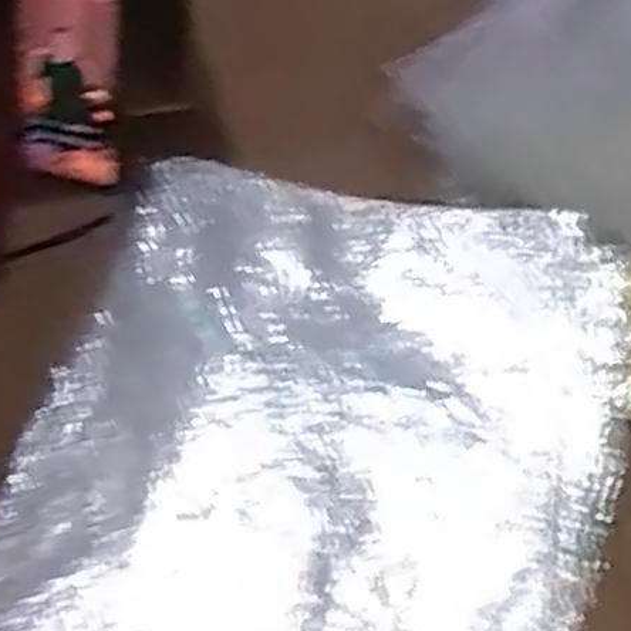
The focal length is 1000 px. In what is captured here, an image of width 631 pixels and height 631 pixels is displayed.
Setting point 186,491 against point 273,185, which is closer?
point 186,491

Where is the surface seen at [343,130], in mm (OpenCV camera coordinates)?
(24, -159, 851)

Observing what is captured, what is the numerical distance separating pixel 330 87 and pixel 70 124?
0.225 metres

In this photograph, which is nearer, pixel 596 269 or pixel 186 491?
pixel 186 491

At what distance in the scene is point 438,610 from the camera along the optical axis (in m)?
0.540

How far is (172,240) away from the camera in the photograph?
0.673 m

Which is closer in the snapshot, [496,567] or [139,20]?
[496,567]

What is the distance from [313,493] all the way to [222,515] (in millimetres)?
53

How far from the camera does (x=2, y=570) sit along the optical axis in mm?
542

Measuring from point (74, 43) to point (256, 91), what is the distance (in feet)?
0.600

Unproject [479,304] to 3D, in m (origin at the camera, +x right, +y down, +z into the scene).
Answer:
(0.108, -0.007, 0.653)

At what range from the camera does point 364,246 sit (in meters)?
0.685

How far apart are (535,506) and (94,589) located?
0.246 metres

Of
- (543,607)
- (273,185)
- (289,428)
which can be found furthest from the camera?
(273,185)

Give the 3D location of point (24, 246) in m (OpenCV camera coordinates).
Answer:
(-0.205, -0.049, 0.713)

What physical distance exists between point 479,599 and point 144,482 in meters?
0.197

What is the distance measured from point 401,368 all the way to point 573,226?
15.1 centimetres

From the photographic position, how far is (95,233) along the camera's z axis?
0.704 m

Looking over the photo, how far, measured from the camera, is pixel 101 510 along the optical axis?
1.855ft

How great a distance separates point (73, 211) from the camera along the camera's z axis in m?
0.713

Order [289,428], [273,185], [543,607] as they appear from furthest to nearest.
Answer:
[273,185] → [289,428] → [543,607]

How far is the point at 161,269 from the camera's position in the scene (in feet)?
2.192

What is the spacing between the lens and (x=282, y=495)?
581 millimetres
